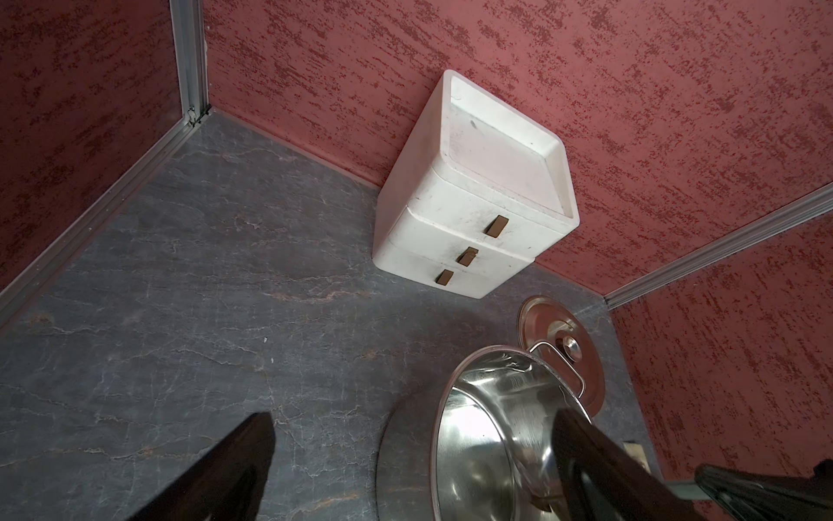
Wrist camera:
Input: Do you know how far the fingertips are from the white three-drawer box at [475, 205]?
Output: 367 millimetres from the fingertips.
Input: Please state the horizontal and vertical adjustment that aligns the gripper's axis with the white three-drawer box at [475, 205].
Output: It's 91 millimetres to the right and 40 millimetres down.
